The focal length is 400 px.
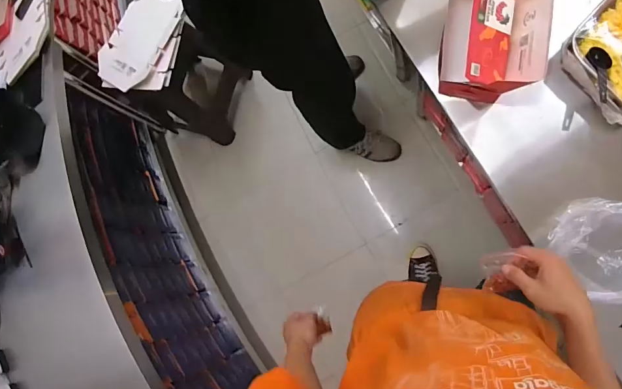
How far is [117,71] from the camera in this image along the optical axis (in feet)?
3.947

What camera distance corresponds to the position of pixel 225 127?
167.0 cm

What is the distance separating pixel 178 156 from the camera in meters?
1.807

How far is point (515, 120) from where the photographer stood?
2.188 ft

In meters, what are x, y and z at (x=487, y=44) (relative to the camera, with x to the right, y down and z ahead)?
(0.274, -0.235, 0.552)

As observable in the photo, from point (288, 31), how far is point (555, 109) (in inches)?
23.58

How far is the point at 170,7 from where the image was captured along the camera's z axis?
1.186m

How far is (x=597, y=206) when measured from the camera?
55.8cm

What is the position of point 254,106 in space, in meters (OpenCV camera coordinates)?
(-0.255, -0.366, 1.705)

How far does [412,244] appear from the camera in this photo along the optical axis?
4.720 ft

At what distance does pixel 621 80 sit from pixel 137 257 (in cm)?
138.9

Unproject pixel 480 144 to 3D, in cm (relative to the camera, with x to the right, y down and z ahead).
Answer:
(31.4, -8.9, 69.3)

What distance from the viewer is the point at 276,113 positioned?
5.448ft

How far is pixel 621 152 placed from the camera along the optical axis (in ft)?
1.991
